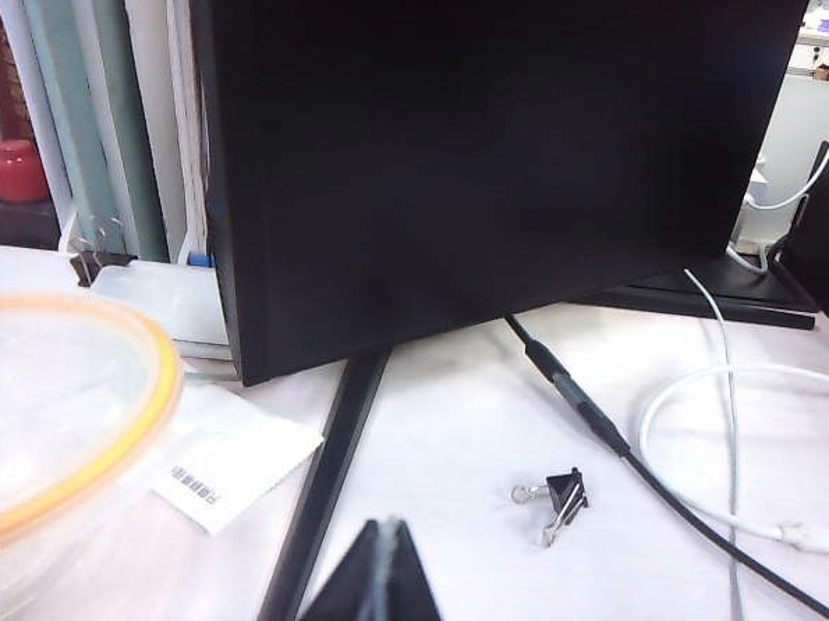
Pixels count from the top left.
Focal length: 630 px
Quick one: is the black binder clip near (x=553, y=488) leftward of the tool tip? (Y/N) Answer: N.
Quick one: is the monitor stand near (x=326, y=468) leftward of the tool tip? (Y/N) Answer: Y.
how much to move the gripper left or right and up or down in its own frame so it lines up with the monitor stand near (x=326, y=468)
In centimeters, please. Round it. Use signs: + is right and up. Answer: -5, -15
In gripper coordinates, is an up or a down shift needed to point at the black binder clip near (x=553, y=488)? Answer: down
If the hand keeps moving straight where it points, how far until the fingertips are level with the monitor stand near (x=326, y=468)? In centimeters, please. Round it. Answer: 17
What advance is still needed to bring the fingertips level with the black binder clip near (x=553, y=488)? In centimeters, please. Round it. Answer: 15
